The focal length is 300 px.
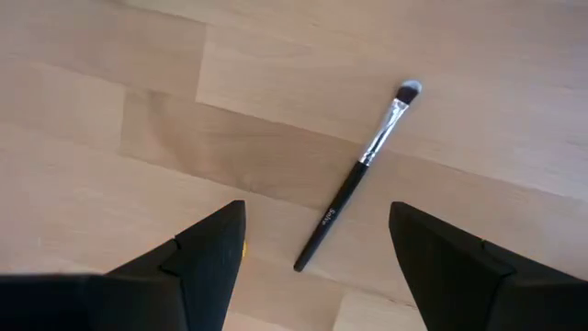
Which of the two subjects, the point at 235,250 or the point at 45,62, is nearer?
the point at 235,250

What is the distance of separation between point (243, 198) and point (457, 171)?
130mm

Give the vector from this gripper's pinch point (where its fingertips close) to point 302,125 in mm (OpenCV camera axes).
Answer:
(-5, -41, 70)

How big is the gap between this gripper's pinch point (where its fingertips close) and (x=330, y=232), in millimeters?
87

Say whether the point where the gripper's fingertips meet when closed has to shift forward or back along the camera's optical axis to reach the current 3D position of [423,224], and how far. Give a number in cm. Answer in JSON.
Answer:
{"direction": "back", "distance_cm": 2.4}

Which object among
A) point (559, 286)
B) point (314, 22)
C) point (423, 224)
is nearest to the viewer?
point (559, 286)

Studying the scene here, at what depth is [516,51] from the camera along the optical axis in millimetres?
155

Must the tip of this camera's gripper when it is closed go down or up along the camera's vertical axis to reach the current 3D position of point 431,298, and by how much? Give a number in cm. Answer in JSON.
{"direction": "down", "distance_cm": 1.8}

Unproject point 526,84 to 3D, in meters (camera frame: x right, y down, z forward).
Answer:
(0.125, -0.042, 0.158)

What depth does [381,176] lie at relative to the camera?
0.179 m

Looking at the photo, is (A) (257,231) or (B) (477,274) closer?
(B) (477,274)

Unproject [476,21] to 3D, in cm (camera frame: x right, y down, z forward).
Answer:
(9.6, -7.4, 15.5)

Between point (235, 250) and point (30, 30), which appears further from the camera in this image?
point (30, 30)

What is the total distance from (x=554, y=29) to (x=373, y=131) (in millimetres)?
102

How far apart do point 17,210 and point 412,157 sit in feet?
0.927

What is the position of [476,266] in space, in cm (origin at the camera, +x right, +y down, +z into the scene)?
(4.0, 2.2, 6.4)

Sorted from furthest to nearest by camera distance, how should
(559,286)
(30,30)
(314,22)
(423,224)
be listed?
(30,30) > (314,22) > (423,224) > (559,286)

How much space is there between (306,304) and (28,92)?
23.8 centimetres

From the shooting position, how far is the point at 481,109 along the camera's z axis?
164 millimetres

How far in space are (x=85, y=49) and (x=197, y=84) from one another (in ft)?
0.251

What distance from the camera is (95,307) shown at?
0.117 ft

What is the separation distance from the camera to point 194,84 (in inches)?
7.20

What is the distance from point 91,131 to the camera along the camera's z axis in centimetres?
19.9

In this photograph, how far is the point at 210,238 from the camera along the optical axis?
2.91 inches

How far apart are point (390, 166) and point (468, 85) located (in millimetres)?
60

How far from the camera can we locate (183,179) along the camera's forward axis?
0.198m

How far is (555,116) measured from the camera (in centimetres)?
15.9
